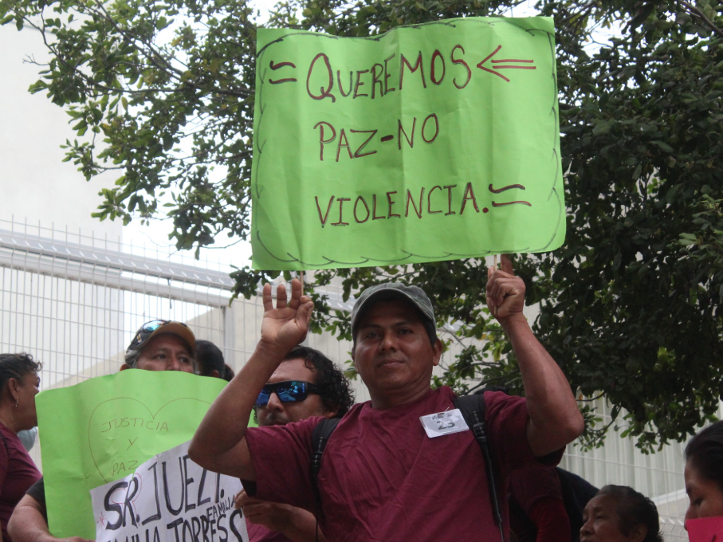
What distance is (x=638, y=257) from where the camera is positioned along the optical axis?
30.0ft

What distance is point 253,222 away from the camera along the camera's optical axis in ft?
11.5

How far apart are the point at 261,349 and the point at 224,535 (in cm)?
104

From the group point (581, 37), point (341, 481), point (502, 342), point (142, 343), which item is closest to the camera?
point (341, 481)

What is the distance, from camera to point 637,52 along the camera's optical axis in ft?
18.9

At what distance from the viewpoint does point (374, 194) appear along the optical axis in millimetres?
3496

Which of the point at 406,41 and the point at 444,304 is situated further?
the point at 444,304

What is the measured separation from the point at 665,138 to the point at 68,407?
283 cm

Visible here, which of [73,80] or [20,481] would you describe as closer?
[20,481]

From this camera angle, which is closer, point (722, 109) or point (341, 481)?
point (341, 481)

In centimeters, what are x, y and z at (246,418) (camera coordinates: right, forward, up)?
(-31, 306, -40)

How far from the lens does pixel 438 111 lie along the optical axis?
3.56 m

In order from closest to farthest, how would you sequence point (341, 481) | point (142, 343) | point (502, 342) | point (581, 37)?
point (341, 481) < point (142, 343) < point (581, 37) < point (502, 342)

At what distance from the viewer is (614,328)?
567cm

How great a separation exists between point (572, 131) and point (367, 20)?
5.69ft

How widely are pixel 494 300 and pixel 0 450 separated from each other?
261 cm

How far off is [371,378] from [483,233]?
54 cm

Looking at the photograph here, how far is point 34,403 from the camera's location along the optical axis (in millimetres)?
5027

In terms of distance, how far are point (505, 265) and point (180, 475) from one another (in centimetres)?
149

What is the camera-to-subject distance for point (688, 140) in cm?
521

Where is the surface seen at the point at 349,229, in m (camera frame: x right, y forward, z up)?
(-0.04, 3.48, 0.13)

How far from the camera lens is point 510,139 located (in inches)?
135

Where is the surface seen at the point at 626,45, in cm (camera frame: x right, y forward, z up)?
(141, 601, 120)
